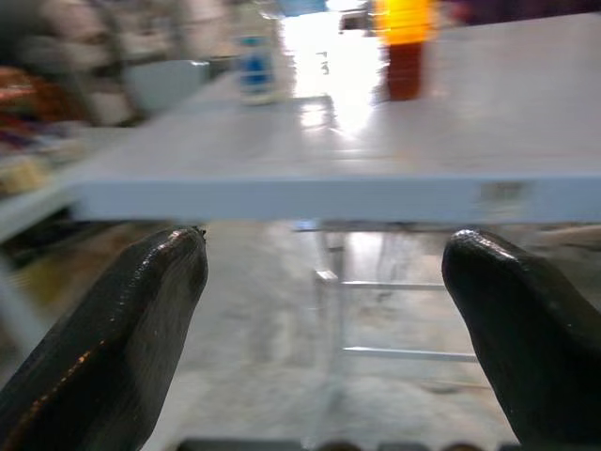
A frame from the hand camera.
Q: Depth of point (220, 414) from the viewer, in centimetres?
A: about 92.5cm
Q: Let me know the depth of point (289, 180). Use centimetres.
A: about 32.8cm
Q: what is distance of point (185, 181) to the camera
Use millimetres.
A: about 347mm
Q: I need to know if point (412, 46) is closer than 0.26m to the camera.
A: no
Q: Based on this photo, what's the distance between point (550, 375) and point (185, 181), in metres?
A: about 0.325m
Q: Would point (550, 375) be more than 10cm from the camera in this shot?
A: no
